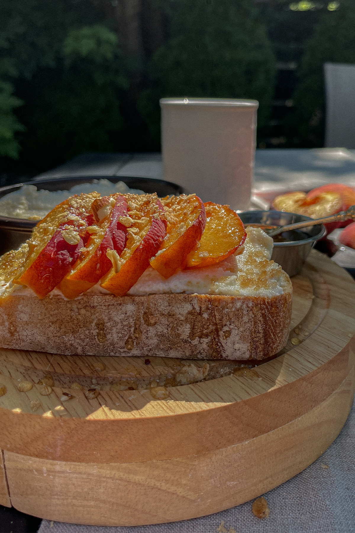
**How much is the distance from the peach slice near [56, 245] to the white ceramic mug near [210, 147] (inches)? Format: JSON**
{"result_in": 8.2}

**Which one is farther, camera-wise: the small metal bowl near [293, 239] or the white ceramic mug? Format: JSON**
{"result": "white ceramic mug"}

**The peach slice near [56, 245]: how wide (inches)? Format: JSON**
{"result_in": 1.0}

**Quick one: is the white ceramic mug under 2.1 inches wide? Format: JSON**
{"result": false}

